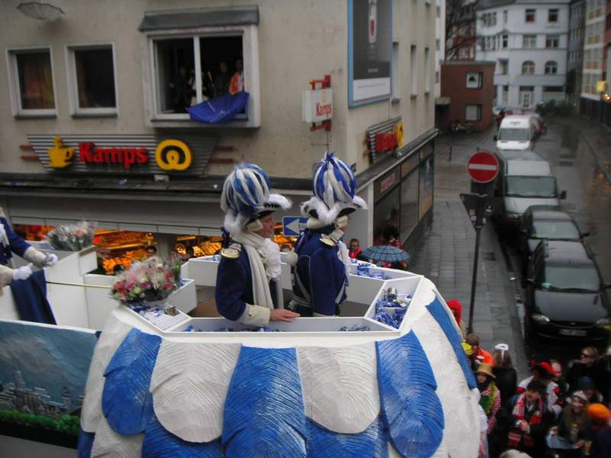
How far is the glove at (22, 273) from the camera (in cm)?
460.0
